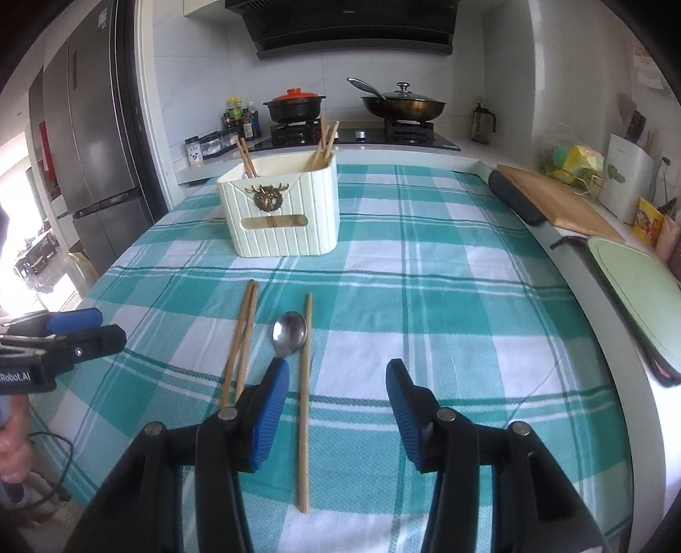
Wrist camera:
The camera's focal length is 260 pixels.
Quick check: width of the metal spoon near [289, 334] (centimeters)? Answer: Just about 3.6 cm.
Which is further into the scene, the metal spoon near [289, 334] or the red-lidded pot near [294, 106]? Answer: The red-lidded pot is deeper.
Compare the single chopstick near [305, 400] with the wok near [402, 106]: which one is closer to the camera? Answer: Going with the single chopstick.
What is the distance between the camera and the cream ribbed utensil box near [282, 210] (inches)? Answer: Approximately 12.9 in.
